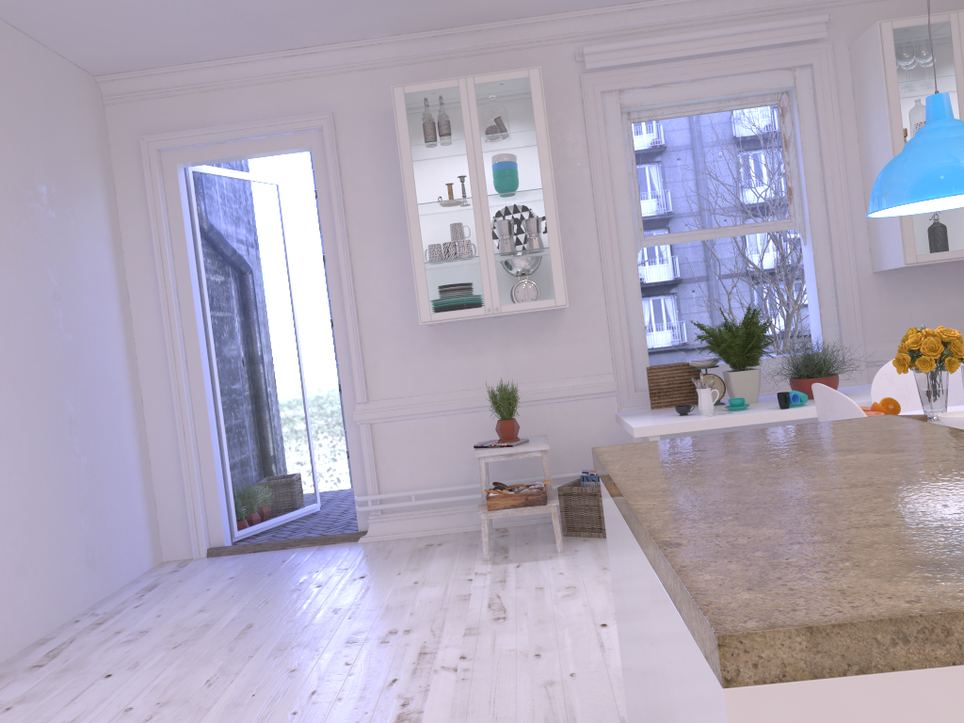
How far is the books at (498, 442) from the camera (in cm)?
452.2
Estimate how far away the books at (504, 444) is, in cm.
452.2
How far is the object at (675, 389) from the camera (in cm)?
462.1
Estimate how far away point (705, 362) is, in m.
4.49
